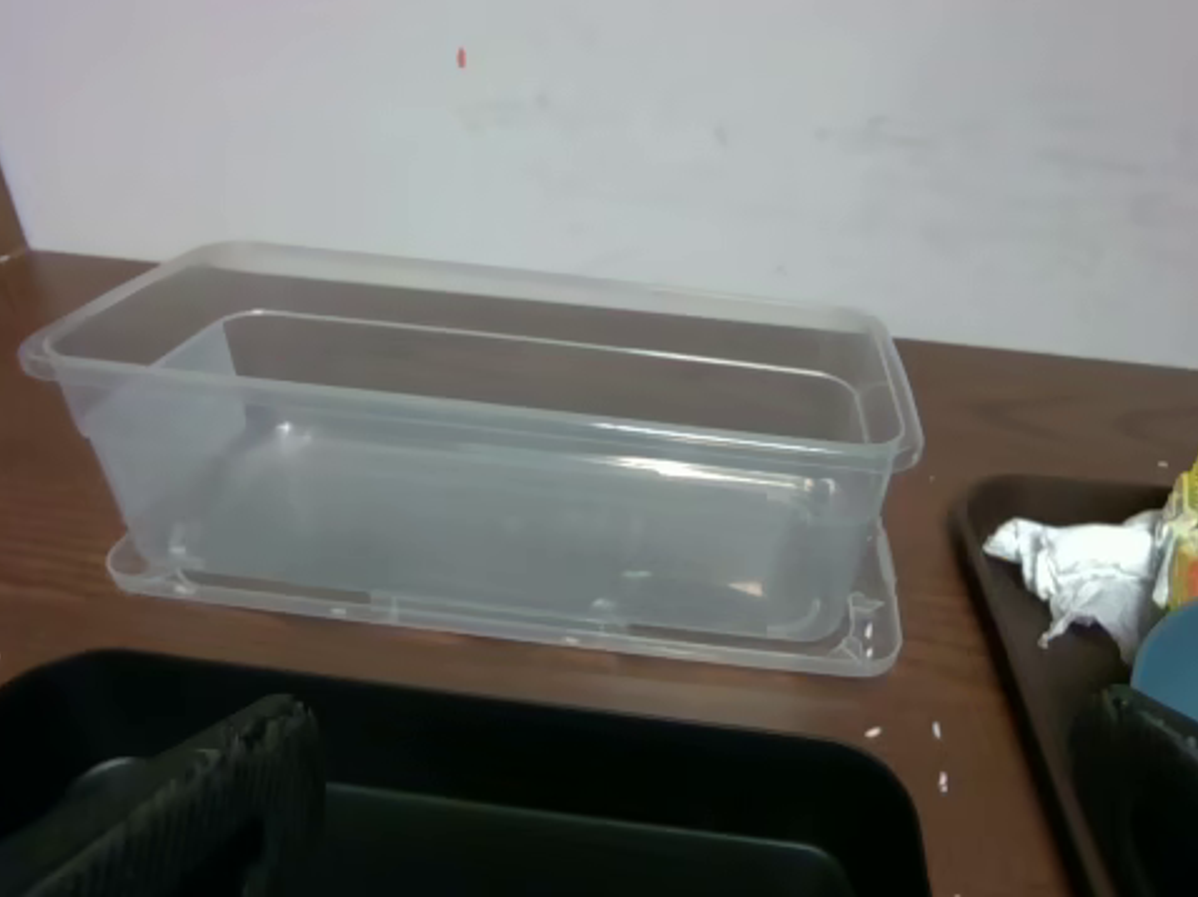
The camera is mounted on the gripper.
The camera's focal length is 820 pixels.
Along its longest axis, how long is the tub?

~12 inches

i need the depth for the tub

~11 inches

